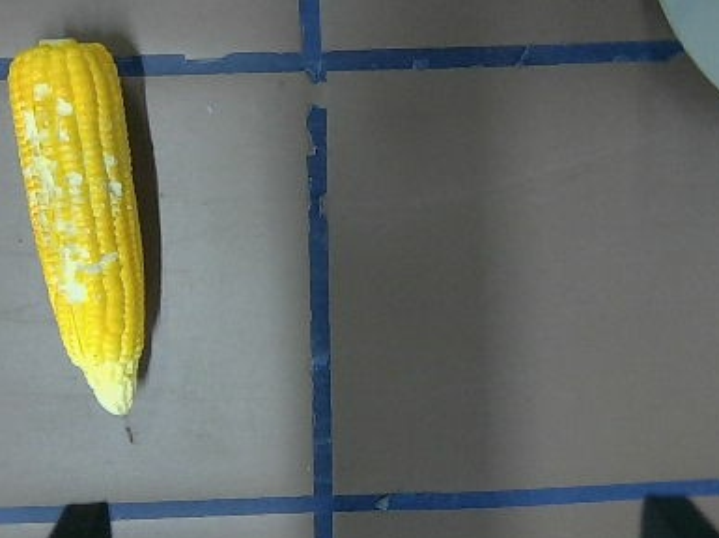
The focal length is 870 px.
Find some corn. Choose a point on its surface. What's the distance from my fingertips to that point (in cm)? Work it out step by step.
Where the fingertips would meet: pixel (369, 519), depth: about 16.0 cm
Corn: pixel (66, 98), depth: about 37.8 cm
Forward = object depth - fingertip depth = 37.8 - 16.0 = 21.8 cm
Right of the fingertips: about -11.5 cm
Down from the fingertips: about -10.6 cm
Total distance = sqrt(forward^2 + right^2 + down^2) = sqrt(21.8^2 + (-11.5)^2 + (-10.6)^2) = 26.8 cm
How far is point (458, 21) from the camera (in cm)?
42.3
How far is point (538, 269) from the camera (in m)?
0.449
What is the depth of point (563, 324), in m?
0.456
